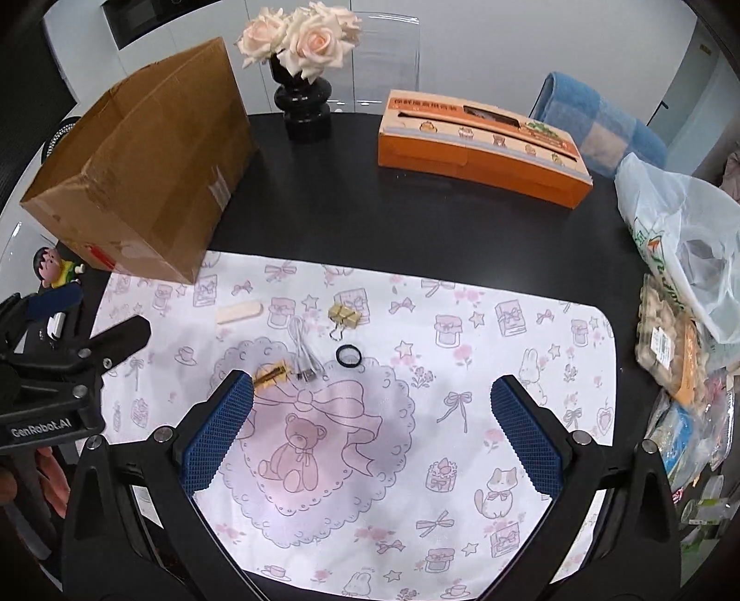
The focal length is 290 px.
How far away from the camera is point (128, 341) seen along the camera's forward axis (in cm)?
10.1

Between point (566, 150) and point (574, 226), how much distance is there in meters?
0.13

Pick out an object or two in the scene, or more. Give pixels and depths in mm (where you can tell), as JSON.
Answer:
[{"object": "printed mat", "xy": [463, 371], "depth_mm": 282}, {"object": "figurine", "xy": [53, 269]}]

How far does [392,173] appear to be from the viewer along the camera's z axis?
38.1cm

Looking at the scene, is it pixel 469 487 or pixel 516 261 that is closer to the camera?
pixel 469 487

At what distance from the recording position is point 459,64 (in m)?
0.79

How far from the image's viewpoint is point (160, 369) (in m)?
0.28

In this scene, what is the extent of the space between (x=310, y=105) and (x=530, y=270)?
15.21 inches

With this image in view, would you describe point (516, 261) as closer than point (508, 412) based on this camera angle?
No

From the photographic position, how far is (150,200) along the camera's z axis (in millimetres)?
211

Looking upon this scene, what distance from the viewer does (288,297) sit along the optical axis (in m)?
0.31

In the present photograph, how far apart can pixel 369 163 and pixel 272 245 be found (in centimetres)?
18.7

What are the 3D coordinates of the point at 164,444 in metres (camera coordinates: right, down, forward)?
(-0.062, 0.044, 0.062)

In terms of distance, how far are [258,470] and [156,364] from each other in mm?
184

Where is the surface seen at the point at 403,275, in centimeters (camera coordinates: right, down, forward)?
(3.8, -2.9, 32.2)

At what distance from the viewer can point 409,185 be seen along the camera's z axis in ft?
1.22

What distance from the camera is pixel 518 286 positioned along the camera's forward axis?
12.49 inches

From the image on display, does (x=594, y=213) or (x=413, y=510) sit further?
(x=594, y=213)
